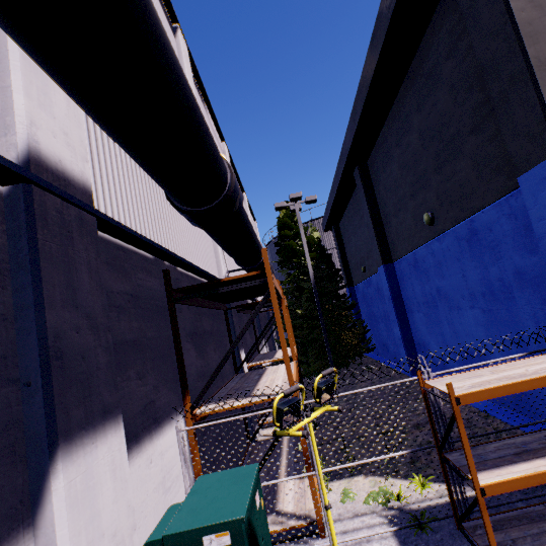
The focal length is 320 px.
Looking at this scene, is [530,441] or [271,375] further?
[271,375]

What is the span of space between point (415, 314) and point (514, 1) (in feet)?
33.8

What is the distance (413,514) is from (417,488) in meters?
0.60

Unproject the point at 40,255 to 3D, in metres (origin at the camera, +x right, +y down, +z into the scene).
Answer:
(-1.92, -0.14, 2.82)

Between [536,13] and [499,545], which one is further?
[536,13]

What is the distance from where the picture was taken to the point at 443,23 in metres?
7.53

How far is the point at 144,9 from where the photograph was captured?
2442 millimetres

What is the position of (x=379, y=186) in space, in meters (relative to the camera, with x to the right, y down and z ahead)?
(4.80, -3.86, 14.28)

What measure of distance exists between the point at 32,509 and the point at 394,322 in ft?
46.4

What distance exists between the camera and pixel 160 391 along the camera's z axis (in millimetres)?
4916

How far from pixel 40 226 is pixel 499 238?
8274mm

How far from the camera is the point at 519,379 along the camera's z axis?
12.9ft

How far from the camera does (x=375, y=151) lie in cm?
1387

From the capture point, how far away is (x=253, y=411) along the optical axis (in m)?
5.45

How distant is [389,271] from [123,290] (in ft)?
40.5

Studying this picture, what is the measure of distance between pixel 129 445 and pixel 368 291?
59.8 feet

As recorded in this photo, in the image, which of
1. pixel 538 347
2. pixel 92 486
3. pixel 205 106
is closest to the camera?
pixel 92 486

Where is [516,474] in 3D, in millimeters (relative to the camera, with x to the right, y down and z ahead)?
(2961, 2450, 3749)

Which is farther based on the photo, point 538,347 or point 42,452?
point 538,347

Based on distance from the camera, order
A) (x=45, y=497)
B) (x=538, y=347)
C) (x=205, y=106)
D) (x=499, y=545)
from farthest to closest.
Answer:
1. (x=205, y=106)
2. (x=538, y=347)
3. (x=499, y=545)
4. (x=45, y=497)

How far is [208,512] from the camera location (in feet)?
12.0

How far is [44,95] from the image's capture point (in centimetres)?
336

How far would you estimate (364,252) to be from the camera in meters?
19.3
